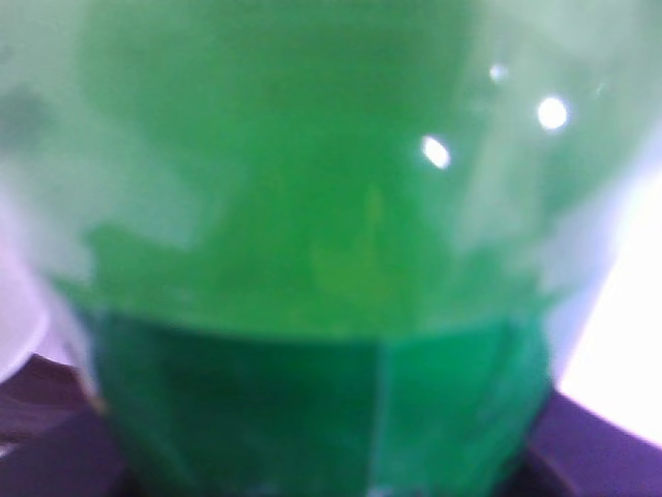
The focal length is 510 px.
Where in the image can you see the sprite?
(311,238)

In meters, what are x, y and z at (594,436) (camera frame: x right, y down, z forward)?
(0.034, 0.027, 0.066)

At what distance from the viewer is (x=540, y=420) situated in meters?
0.07

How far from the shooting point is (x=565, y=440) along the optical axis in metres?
0.07

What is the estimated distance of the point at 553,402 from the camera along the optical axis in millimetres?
75

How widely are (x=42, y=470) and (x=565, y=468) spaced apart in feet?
0.20

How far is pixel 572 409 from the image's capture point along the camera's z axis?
7.4cm

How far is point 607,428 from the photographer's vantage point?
0.228ft

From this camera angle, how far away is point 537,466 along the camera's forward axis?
0.06 meters

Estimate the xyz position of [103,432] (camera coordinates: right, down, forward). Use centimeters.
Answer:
(-3.1, 2.7, 6.9)

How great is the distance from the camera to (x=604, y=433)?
0.07 m

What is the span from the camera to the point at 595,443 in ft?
0.21
